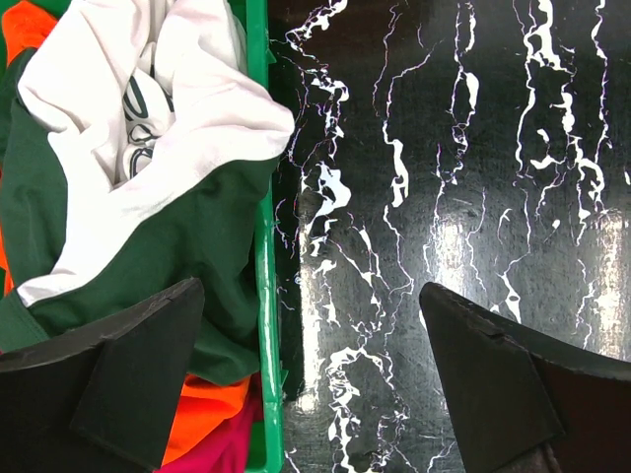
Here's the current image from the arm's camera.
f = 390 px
Give me the range from the camera to the green bin at (x=261, y=256). Answer in cm. Roughly is fine.
Answer: 26
Could you estimate how far the orange shirt at (x=202, y=409) is from the camera in cm? Roughly is fine.
Answer: 26
what depth is the point at (x=561, y=424) at
Answer in cm. Roughly is fine.
Answer: 7
Could you check if the point at (x=250, y=210) is closer to the camera than 19 cm? (yes/no)
Answer: No
how far away is the point at (x=509, y=147) from the camera in this shot
Answer in cm. Roughly is fine.
Answer: 29
Report the depth value at the point at (x=142, y=189). Answer in cm. Roughly is fine.
Answer: 22
